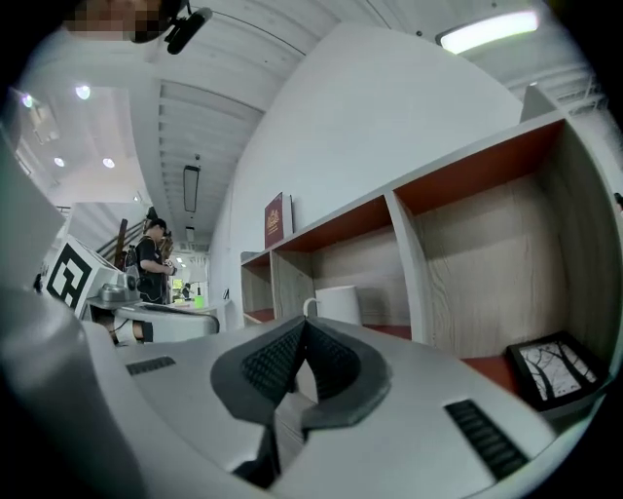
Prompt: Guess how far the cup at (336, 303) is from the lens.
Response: Around 24.3 centimeters

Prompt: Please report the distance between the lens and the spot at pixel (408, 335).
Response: Around 19.4 centimeters

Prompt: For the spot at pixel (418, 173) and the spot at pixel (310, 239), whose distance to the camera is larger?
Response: The spot at pixel (310, 239)

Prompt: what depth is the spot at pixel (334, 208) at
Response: Around 38.9 centimeters

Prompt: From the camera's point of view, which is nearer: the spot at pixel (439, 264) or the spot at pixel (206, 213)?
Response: The spot at pixel (439, 264)

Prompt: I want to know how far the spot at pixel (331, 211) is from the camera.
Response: Around 39.7 centimeters

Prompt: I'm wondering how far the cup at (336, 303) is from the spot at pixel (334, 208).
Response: Around 25.2 centimeters

